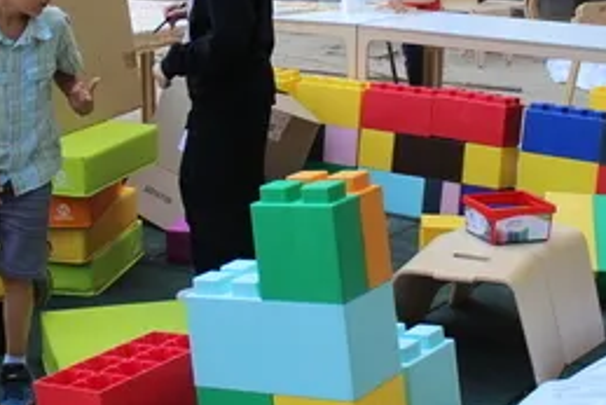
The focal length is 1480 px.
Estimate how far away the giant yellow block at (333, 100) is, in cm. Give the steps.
Edges: (290, 90), (362, 105)
Actual size ~ 31.1 cm
Apparent size = sqrt((362 - 290)**2 + (105 - 90)**2) = 74 px
Depth = focal length * actual size / apparent size = 1480 * 31.1 / 74 = 622.0 cm
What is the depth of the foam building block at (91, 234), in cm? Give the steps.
Edges: (49, 257), (138, 202)
Actual size ~ 36.8 cm
Apparent size = sqrt((138 - 49)**2 + (257 - 202)**2) = 105 px
Depth = focal length * actual size / apparent size = 1480 * 36.8 / 105 = 518.7 cm
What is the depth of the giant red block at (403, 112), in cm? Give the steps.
Edges: (361, 104), (434, 112)
Actual size ~ 30.3 cm
Apparent size = sqrt((434 - 361)**2 + (112 - 104)**2) = 73 px
Depth = focal length * actual size / apparent size = 1480 * 30.3 / 73 = 614.3 cm
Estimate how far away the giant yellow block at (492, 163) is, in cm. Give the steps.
Edges: (462, 166), (517, 166)
Actual size ~ 21.9 cm
Apparent size = 517 - 462 = 55 px
Depth = focal length * actual size / apparent size = 1480 * 21.9 / 55 = 589.3 cm
